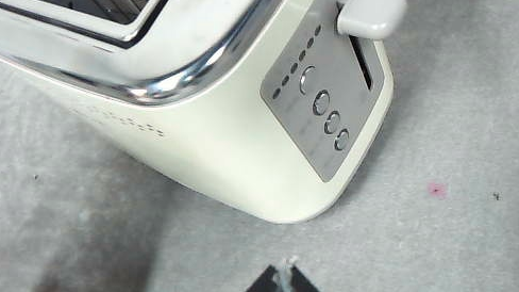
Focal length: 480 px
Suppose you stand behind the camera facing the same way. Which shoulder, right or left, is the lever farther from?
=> left
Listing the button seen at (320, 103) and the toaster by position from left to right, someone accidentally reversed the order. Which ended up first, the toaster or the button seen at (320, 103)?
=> the button
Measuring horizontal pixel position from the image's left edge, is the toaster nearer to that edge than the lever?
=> yes
